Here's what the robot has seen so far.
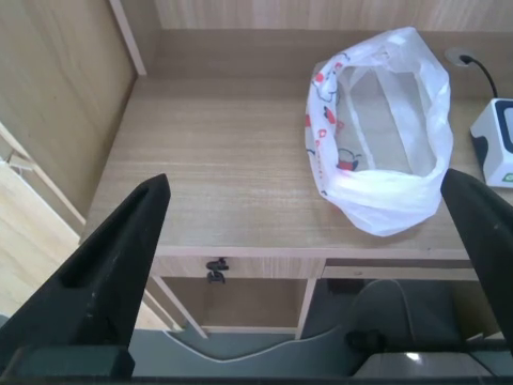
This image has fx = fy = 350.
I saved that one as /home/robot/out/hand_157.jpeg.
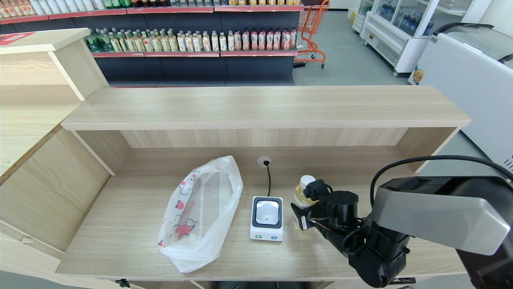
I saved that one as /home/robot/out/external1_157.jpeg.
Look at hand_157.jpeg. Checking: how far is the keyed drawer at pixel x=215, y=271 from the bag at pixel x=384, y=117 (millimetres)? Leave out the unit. 338
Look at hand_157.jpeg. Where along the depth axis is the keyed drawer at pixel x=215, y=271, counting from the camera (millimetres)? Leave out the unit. 483
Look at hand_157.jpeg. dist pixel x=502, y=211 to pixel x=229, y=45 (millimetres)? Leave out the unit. 638
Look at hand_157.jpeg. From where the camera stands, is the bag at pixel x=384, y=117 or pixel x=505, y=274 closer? pixel x=505, y=274
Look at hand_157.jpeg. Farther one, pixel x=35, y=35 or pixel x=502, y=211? pixel x=35, y=35
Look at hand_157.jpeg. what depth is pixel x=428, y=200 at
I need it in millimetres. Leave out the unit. 394
